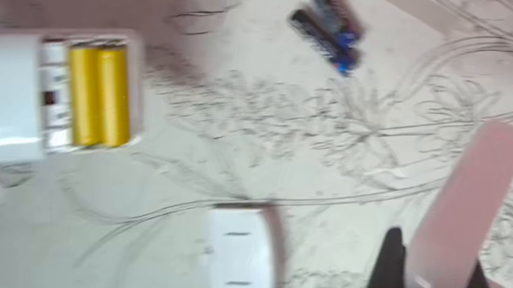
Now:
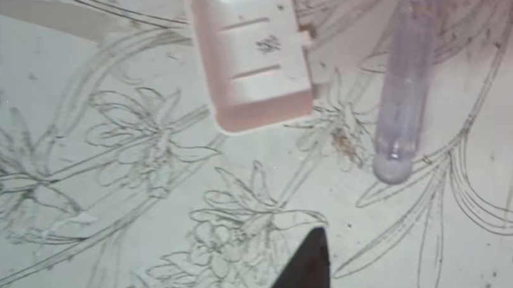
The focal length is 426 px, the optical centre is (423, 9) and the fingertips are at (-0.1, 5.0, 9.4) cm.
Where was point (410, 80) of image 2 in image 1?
out of view
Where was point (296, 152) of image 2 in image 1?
out of view
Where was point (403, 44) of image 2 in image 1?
out of view
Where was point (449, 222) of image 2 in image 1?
out of view
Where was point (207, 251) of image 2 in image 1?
[489, 238]
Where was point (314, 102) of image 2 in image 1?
out of view
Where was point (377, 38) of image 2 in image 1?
out of view
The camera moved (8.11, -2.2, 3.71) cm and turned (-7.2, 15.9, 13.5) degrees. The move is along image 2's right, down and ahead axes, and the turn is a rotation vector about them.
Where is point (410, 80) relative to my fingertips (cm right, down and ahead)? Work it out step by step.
Match in image 1: out of view, so can't triangulate
Estimated depth ≈ 17.1 cm
Right of the camera ≈ -0.5 cm
Down from the camera ≈ 2.7 cm
From the fingertips = (right, down, depth) - fingertips = (-0.5, 2.7, 17.1) - (-0.1, 5.0, 9.4) = (-0.4, -2.3, 7.7) cm
Would closing now pinch that exact spot? no
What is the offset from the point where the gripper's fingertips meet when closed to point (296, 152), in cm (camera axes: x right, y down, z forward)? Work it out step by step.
Match in image 1: out of view, so can't triangulate
Estimated depth ≈ 17.1 cm
Right of the camera ≈ -5.1 cm
Down from the camera ≈ 5.4 cm
From the fingertips = (right, down, depth) - fingertips = (-5.1, 5.4, 17.1) - (-0.1, 5.0, 9.4) = (-5.0, 0.4, 7.7) cm
Would closing now pinch that exact spot? no
